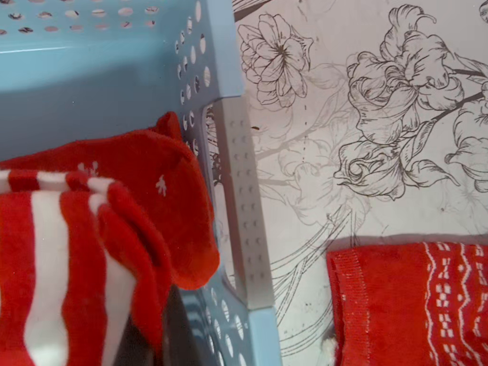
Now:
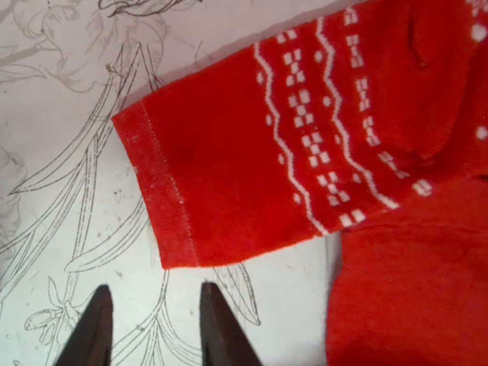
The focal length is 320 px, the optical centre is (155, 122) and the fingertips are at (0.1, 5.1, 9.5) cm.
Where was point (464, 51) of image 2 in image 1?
out of view
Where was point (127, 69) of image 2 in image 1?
[339, 222]
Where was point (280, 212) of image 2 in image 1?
[420, 361]
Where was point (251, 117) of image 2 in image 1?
[417, 290]
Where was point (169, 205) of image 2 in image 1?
[359, 331]
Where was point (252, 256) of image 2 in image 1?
out of view
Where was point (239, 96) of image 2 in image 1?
[415, 273]
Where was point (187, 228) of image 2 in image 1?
[367, 352]
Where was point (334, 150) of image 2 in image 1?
[456, 330]
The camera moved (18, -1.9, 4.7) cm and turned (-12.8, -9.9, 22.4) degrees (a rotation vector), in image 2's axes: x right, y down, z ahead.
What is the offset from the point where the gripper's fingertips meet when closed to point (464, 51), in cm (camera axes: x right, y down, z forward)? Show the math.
Same point in image 1: out of view, so can't triangulate
Depth by eye ~ 12.3 cm
Right of the camera ~ 11.9 cm
Down from the camera ~ -2.5 cm
From the fingertips = (right, down, depth) - fingertips = (11.9, -2.5, 12.3) - (0.1, 5.1, 9.5) = (11.8, -7.6, 2.8) cm
Between the fingers? no
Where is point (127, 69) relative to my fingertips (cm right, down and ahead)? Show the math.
Same point in image 1: (339, 222)
Lens distortion: small
With the camera's turn undone = (339, 222) rotated by (12.8, 9.9, -22.4) degrees = (430, 61)
Shift in x = 430 - 127 = 303 px
Pixels from centre = 430 - 155 = 275 px
Depth = (focal length * move right - pixels from centre * move ahead) / shift = (320 * 18 - 275 * 4.7) / 303 = (5760 - 1292.5) / 303 = 4467.5 / 303 = 14.7 cm
Right of the camera ~ -1.3 cm
Down from the camera ~ -2.3 cm
From the fingertips = (right, down, depth) - fingertips = (-1.3, -2.3, 14.7) - (0.1, 5.1, 9.5) = (-1.4, -7.4, 5.2) cm
Between the fingers? no
